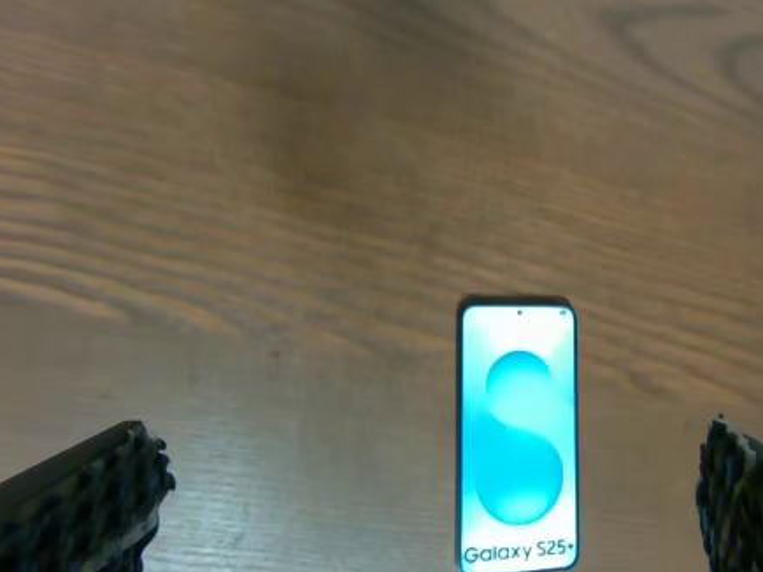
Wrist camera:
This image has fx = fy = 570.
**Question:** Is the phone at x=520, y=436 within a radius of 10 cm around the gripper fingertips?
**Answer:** No

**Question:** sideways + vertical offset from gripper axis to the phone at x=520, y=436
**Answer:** Right 4.9 cm and down 17.1 cm

